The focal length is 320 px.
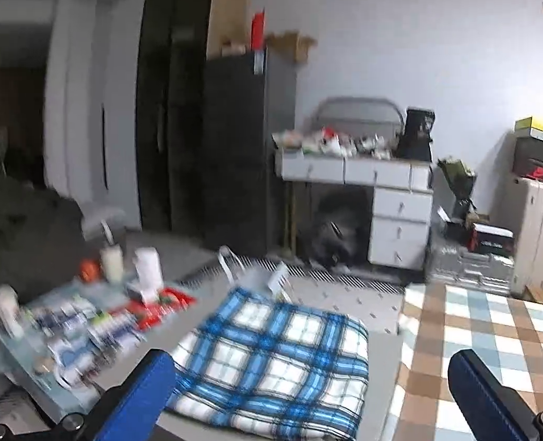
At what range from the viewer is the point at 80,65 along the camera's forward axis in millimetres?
2281

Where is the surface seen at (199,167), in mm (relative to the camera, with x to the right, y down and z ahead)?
(-500, -370, 2177)

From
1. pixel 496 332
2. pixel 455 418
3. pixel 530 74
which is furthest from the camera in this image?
pixel 530 74

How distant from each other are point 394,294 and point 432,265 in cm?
30.1

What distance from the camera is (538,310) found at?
595 millimetres

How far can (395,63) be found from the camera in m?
1.873

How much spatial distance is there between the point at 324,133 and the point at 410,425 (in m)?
1.758

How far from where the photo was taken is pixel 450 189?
68.99 inches

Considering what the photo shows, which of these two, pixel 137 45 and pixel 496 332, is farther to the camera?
pixel 137 45

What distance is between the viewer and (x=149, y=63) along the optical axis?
2.212 metres

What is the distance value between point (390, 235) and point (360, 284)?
32.4 centimetres

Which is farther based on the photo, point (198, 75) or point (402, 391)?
point (198, 75)

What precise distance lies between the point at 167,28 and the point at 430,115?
1.978 meters

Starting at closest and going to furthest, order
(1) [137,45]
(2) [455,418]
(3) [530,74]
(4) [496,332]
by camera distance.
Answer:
(2) [455,418]
(4) [496,332]
(3) [530,74]
(1) [137,45]

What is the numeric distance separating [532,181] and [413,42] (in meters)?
1.207

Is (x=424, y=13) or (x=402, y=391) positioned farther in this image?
(x=424, y=13)

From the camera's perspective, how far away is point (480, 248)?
127.2cm

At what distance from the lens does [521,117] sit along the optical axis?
1559 millimetres

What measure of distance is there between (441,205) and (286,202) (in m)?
1.004

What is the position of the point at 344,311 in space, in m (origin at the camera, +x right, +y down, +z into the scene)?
(0.349, 0.433, 1.464)

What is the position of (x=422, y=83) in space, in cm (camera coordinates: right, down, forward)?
(96.0, -94.6, 182.5)

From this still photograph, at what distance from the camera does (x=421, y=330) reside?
0.559 m

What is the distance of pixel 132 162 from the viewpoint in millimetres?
2425
